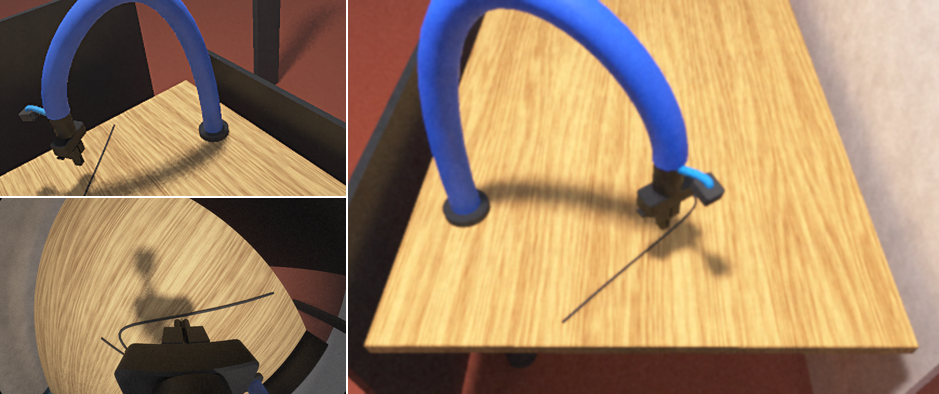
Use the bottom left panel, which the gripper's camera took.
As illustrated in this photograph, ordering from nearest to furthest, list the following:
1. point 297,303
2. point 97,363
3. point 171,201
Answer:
point 171,201
point 97,363
point 297,303

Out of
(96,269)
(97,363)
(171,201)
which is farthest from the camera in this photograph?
(97,363)

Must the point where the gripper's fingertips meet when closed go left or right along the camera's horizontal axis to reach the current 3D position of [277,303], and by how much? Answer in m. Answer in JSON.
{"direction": "right", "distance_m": 0.262}

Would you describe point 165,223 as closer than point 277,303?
Yes

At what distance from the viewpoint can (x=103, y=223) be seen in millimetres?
196

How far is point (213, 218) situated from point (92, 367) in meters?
0.51

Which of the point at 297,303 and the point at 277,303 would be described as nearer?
the point at 277,303

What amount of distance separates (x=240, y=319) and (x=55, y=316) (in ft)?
1.67

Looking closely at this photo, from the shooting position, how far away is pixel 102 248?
0.21m

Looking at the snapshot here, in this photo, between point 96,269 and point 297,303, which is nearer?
point 96,269

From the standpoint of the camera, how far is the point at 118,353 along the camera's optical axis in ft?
0.87

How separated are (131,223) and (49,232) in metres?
0.28

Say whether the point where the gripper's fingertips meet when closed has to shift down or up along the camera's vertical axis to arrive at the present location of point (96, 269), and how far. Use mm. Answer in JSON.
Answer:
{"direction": "up", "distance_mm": 97}

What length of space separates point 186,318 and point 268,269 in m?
0.22

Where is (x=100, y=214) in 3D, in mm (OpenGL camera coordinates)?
(-156, 175, -190)

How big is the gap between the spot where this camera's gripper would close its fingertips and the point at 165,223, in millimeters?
181

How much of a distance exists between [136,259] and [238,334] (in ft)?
0.92

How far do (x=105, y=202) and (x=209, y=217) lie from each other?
225mm

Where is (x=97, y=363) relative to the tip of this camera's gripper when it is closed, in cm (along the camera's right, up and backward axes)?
(-23.5, -15.6, -10.9)

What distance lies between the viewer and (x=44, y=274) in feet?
0.71

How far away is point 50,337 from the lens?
265 mm

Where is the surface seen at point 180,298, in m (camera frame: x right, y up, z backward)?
(0.015, -0.006, -0.233)

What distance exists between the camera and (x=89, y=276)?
0.22 metres

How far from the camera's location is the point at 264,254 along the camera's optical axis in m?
0.62

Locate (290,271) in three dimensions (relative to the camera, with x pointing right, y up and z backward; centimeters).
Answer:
(128.9, 26.6, -88.4)

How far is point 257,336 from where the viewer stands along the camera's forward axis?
257 mm

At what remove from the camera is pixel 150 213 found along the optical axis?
195mm
